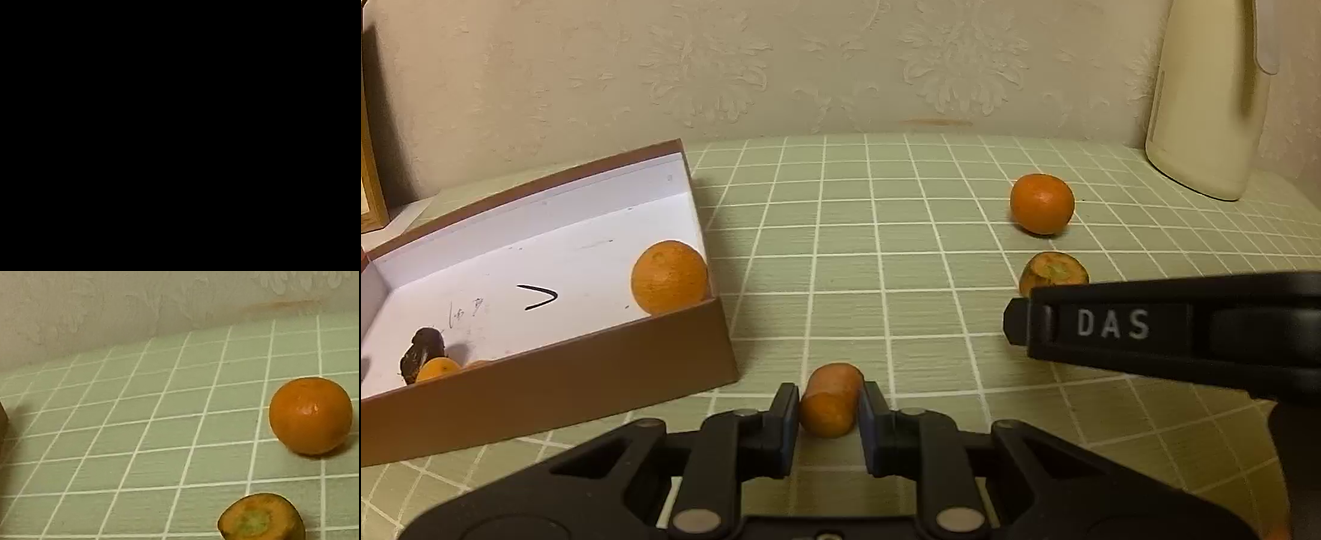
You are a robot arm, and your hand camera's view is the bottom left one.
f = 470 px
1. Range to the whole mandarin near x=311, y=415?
22.4 cm
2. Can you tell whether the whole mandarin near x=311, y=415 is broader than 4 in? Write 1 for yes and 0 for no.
0
